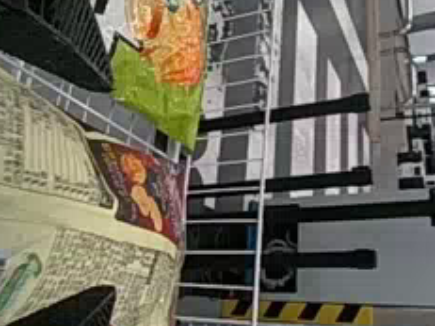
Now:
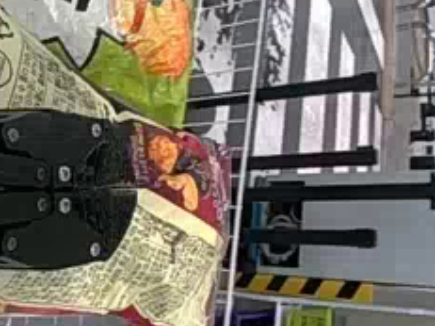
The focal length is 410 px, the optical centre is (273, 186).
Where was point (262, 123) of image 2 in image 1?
[253, 147]
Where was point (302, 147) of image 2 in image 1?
[293, 171]
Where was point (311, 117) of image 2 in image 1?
[301, 141]
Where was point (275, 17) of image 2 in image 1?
[263, 45]
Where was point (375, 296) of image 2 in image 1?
[376, 319]
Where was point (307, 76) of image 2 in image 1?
[296, 100]
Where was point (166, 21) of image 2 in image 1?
[182, 28]
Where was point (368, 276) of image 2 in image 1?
[368, 298]
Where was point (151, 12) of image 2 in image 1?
[168, 18]
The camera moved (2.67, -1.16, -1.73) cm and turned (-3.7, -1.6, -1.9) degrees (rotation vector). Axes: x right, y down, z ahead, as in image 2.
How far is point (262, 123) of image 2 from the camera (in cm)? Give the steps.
Same point in image 1: (253, 147)
Lens distortion: small
With the camera's turn undone = (253, 147) rotated by (3.7, 1.6, 1.9) degrees = (266, 120)
Disparity in x = 266 - 262 = 4 px, too small to triangulate
Estimated depth ≈ 265.0 cm
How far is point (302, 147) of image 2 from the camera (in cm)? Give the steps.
Same point in image 1: (293, 171)
Lens distortion: small
With the camera's turn undone = (293, 171) rotated by (3.7, 1.6, 1.9) degrees = (306, 145)
Disparity in x = 306 - 302 = 4 px, too small to triangulate
Estimated depth ≈ 329.8 cm
